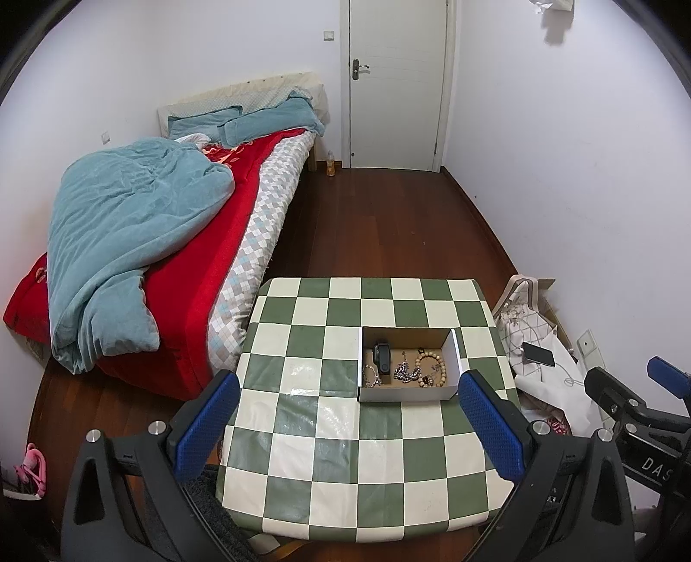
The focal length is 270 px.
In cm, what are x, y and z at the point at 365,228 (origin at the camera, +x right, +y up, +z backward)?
(11.0, 40.5, -161.1)

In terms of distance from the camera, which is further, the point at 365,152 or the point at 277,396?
the point at 365,152

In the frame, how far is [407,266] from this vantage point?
1374 mm

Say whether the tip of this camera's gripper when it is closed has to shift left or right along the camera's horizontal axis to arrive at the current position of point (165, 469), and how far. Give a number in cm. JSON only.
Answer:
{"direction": "left", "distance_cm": 5.1}

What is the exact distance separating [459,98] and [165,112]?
263.8 centimetres

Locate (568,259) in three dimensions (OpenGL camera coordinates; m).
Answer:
(0.925, 0.141, -0.817)

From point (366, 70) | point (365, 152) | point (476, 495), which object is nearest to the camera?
point (476, 495)

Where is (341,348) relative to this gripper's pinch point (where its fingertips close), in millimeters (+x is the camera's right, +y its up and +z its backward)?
(-11, -78, -406)

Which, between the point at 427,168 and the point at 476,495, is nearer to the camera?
the point at 476,495

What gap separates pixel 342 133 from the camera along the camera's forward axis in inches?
80.10

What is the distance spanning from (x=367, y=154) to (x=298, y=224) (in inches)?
43.94

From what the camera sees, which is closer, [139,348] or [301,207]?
[139,348]

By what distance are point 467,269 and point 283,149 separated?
124.6 cm

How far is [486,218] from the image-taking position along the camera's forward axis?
5.148 feet

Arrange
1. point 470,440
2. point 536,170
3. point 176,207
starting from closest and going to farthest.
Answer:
point 470,440 → point 176,207 → point 536,170

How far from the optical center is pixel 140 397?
32.28 inches

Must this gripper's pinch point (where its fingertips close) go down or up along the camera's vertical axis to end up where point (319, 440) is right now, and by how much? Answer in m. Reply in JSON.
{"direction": "down", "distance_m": 0.219}

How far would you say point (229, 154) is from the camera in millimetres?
1386

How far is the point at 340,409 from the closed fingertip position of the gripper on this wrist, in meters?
0.36

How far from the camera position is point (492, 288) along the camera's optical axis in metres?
1.27

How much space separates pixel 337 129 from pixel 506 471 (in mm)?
2453

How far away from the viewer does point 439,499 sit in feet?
1.06

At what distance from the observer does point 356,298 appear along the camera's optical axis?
0.63 meters

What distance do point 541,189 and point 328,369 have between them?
4.076ft

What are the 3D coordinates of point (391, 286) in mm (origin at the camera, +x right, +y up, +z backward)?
(108, 17, -655)

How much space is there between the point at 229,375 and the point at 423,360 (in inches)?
18.38

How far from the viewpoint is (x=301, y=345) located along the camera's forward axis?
54.2 centimetres
